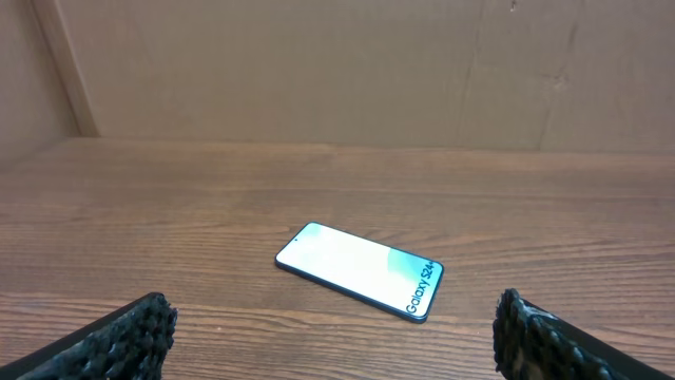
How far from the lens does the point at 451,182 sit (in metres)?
0.505

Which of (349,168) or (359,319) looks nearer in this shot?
(359,319)

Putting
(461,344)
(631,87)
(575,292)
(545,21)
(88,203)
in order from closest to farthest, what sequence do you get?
(461,344) < (575,292) < (88,203) < (545,21) < (631,87)

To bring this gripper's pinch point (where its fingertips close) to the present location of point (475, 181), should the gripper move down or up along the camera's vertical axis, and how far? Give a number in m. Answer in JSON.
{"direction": "up", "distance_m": 0.048}

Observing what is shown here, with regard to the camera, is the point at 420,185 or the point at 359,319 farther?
the point at 420,185

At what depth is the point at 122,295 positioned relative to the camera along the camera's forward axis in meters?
0.320

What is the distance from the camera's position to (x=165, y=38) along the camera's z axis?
0.563 meters

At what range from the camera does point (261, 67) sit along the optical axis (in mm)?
572

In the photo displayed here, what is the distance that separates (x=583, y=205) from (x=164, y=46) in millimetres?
680

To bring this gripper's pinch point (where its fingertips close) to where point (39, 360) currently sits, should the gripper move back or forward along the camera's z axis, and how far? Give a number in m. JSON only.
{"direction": "back", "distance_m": 0.036}

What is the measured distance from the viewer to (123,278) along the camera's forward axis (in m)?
0.340

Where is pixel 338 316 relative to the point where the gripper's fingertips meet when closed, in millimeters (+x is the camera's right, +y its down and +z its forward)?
(0, 76, 205)

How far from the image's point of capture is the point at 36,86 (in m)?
0.598

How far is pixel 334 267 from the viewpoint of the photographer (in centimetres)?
34.0

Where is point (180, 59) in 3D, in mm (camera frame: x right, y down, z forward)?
(-268, -222, 578)

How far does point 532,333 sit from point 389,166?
1.569 feet

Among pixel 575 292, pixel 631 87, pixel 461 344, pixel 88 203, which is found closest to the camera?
pixel 461 344

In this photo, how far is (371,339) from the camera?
28.0 cm

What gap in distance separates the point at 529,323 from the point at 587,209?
1.498ft

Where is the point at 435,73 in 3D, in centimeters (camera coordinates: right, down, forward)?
(15.8, -19.1, 55.9)

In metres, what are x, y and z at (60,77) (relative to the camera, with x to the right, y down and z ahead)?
(-0.500, -0.203, 0.609)

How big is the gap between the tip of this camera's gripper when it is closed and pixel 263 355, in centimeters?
20.5

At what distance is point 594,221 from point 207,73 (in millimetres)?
614

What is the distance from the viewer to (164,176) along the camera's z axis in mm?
528

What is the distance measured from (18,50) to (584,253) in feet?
2.870

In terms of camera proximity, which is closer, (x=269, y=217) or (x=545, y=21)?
(x=269, y=217)

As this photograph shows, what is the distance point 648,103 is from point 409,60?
0.402 meters
